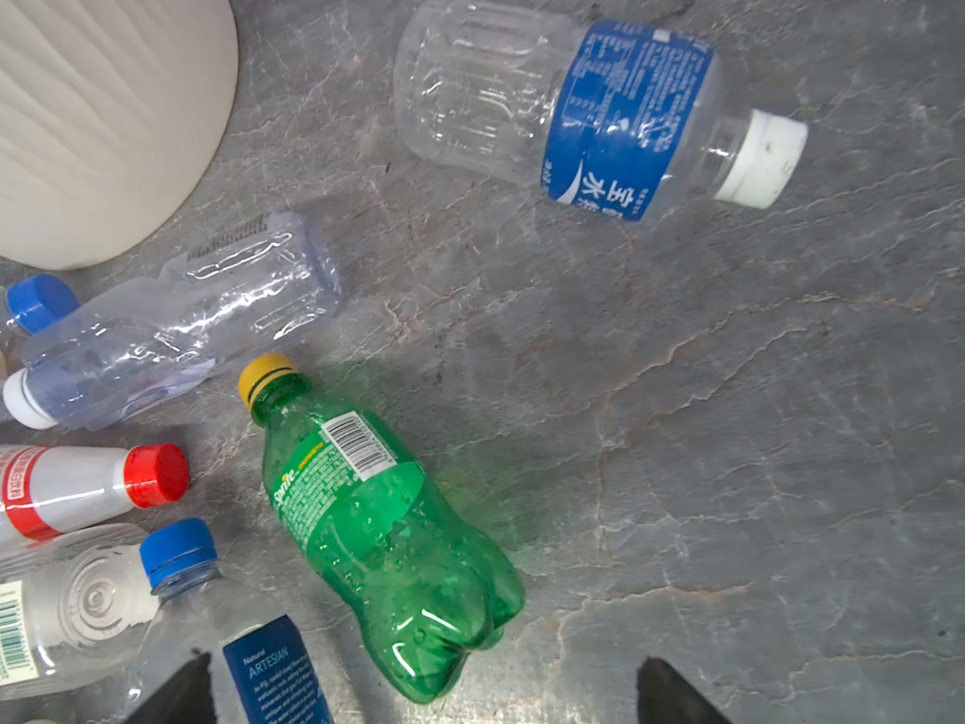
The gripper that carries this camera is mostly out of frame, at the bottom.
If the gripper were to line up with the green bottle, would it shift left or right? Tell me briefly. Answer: Confirmed: left.
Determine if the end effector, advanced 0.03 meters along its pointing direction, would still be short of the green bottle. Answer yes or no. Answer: Yes
